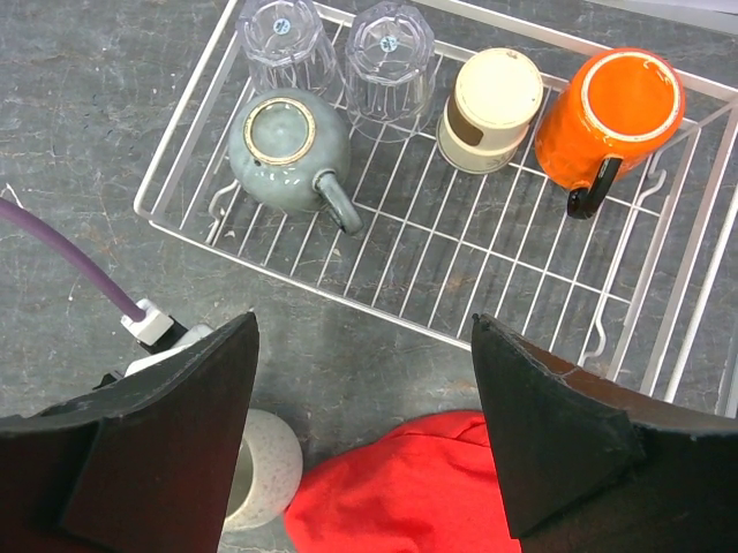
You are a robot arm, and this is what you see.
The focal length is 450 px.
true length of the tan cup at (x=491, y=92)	4.2 in
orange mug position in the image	(x=611, y=110)
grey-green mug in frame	Yes
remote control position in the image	Can't see any remote control
